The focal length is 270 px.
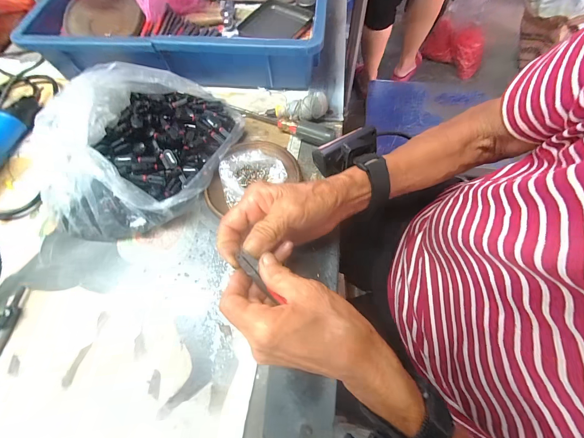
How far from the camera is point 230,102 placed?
402mm

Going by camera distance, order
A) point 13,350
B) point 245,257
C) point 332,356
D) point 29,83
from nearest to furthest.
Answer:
point 332,356 → point 245,257 → point 13,350 → point 29,83

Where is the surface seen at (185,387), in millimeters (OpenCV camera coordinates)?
(-100, 158, 252)

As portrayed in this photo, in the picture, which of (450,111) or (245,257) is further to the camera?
(450,111)

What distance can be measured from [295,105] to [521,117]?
0.239 meters

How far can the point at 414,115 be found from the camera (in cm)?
101.9

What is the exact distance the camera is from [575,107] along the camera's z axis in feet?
0.623

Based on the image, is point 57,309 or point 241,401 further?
point 57,309

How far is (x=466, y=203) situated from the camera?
0.259 m

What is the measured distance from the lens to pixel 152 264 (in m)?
0.306

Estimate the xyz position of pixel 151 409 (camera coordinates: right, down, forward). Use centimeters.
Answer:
(-12.8, 17.3, 24.5)

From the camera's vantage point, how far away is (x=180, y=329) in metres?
0.275

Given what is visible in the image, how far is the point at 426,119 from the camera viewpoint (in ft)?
3.280

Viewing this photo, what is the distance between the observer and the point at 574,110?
0.190 m

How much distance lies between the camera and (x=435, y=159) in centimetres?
27.9

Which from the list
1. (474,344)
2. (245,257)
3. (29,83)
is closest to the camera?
(245,257)

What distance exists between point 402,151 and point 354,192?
0.236ft

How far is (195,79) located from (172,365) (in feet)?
1.228

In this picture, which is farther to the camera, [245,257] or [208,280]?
[208,280]

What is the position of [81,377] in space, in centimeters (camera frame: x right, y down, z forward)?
(-20.5, 15.4, 26.1)

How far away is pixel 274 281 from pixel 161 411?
17.1cm

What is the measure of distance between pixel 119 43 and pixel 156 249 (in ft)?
0.896

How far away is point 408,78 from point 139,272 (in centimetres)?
132.8
